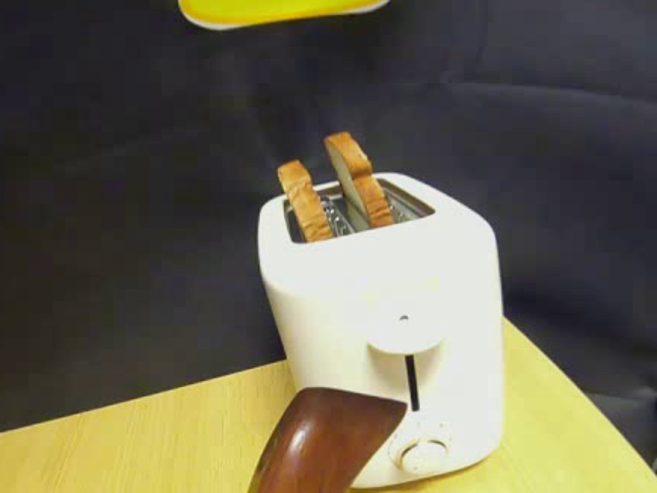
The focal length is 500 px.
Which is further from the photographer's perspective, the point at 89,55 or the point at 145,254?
the point at 145,254

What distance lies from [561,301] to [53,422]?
0.536 m

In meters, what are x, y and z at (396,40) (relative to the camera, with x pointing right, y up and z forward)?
(0.063, 0.188, 0.355)

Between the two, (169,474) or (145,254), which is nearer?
(169,474)

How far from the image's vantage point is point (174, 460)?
331mm

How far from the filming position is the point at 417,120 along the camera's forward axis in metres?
0.392

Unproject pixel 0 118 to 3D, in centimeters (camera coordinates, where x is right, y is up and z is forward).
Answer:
(-21.2, 11.8, 27.5)

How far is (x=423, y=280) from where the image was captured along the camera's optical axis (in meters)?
0.225

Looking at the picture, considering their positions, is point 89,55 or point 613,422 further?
point 613,422

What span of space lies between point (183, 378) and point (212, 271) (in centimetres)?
13.0

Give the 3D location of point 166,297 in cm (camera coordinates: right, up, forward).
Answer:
(-13.6, -4.6, 39.4)

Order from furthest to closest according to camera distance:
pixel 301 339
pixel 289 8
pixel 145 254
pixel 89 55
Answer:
pixel 145 254
pixel 289 8
pixel 89 55
pixel 301 339

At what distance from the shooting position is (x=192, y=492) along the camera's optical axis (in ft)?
0.957

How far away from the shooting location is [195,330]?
414 mm

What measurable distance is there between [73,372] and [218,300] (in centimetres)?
16.1

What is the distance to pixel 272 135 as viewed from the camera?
36.8 cm

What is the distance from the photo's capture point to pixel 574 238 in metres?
0.417

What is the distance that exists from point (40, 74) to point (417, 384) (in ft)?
1.051

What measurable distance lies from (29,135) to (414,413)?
1.052 feet

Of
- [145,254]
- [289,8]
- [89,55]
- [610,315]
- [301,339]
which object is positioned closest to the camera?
[301,339]

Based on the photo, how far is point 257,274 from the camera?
415 millimetres

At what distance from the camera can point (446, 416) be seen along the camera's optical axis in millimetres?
245

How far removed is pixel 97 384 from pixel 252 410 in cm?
16.0
